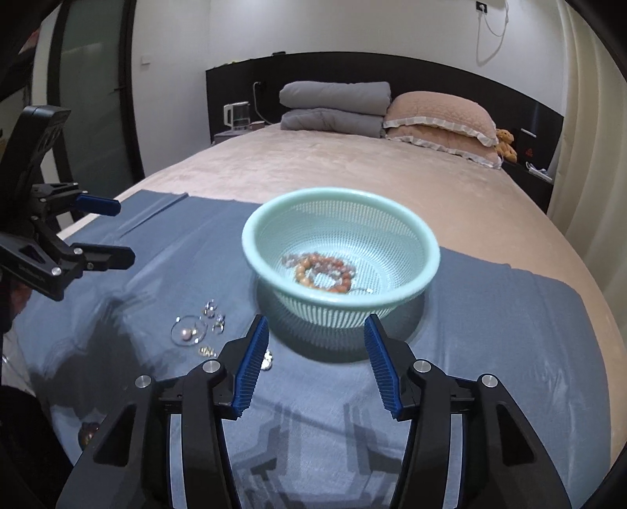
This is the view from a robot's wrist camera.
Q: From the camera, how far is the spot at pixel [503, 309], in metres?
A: Roughly 0.247 metres from the viewpoint.
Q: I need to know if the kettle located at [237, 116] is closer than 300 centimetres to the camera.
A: yes
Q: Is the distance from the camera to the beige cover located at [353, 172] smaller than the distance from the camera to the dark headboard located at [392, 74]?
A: yes
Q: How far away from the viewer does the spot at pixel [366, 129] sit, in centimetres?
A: 114.7 centimetres.
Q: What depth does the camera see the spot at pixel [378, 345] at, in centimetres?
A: Estimated at 9.1 centimetres.
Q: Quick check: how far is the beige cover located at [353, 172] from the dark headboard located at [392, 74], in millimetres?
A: About 1223 millimetres apart.
